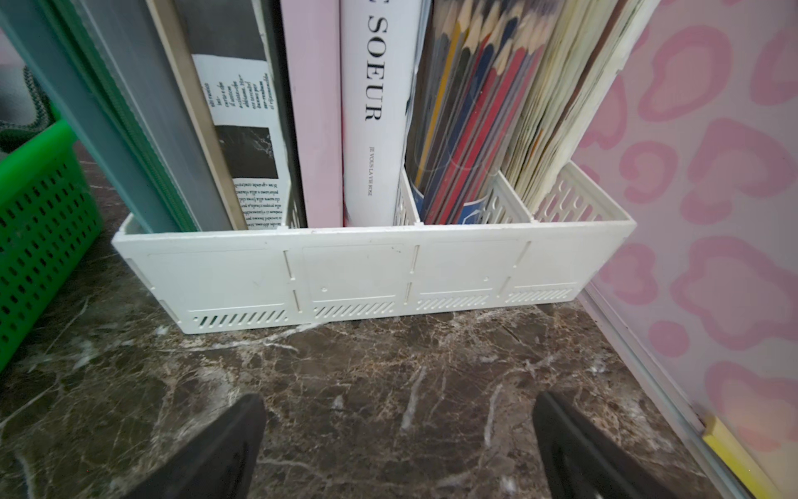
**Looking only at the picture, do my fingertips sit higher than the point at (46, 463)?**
Yes.

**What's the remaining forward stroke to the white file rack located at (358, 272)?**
10.0 cm forward.

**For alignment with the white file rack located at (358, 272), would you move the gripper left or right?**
Left!

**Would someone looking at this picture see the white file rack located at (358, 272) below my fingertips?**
No.

